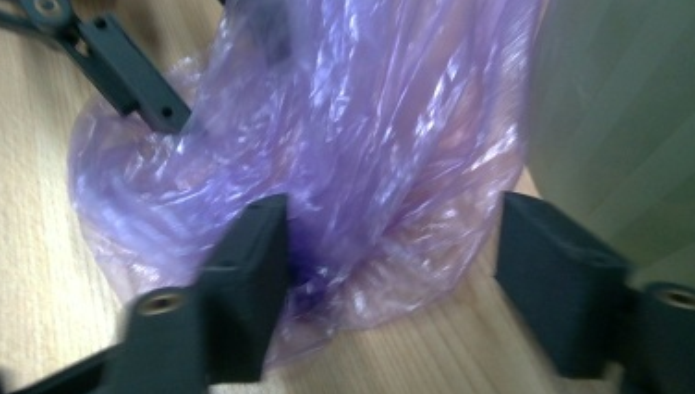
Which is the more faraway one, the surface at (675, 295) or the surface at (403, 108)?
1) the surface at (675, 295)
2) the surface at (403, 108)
2
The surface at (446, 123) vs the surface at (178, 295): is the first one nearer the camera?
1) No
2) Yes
1
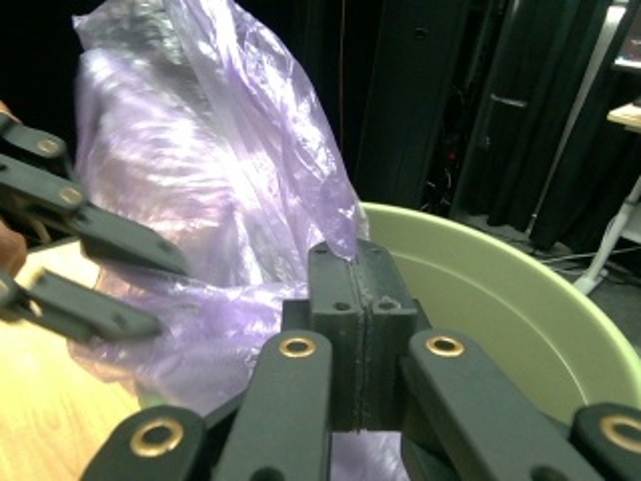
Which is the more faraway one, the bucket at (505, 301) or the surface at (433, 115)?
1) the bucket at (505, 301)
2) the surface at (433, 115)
2
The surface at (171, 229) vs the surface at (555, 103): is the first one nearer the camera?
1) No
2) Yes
2
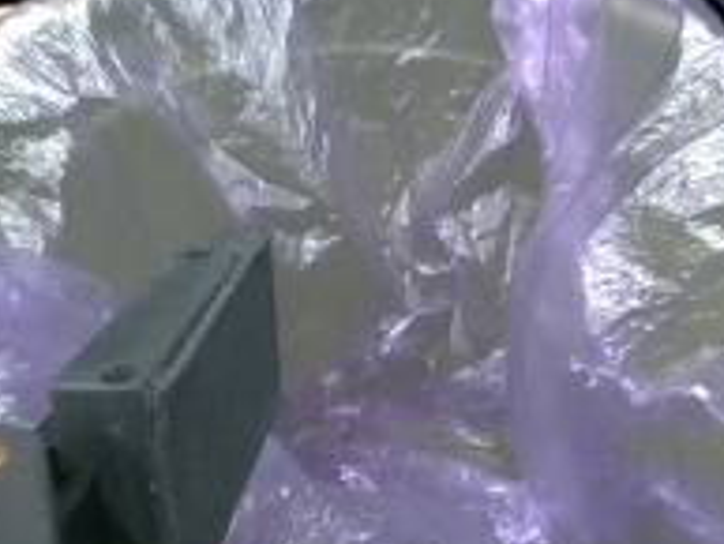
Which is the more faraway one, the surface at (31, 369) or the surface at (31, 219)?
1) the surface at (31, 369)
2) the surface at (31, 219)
2
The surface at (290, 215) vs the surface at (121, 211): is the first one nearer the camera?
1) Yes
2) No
2
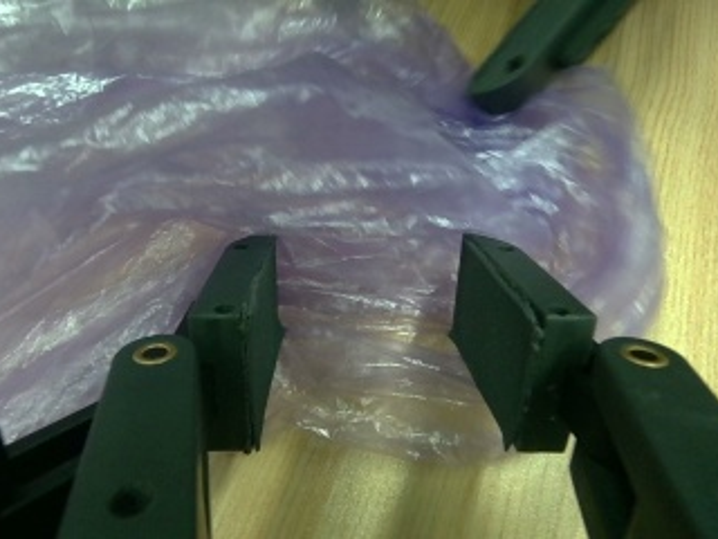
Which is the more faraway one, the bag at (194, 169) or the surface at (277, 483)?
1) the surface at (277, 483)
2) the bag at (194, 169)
2
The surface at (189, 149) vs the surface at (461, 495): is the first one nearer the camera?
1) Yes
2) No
2
